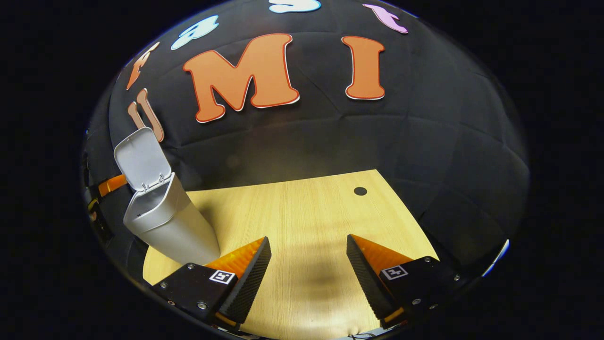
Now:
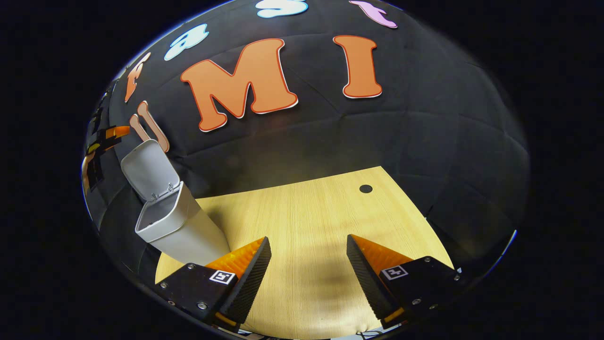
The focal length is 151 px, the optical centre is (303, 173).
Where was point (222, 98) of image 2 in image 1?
[223, 89]
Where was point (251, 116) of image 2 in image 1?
[250, 110]
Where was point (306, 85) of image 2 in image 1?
[309, 82]
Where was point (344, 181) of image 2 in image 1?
[338, 182]
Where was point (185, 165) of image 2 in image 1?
[178, 156]
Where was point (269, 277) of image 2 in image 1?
hidden
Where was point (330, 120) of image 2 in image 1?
[330, 119]
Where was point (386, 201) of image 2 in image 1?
[380, 205]
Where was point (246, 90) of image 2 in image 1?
[247, 83]
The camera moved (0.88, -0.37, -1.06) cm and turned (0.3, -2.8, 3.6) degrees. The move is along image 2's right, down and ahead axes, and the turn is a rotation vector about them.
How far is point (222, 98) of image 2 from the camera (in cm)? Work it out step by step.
Same point in image 1: (223, 89)
Lens distortion: too large to triangulate
Depth ≈ 38.6 cm
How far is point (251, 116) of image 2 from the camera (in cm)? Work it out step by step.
Same point in image 1: (250, 110)
Lens distortion: too large to triangulate
Depth ≈ 45.8 cm
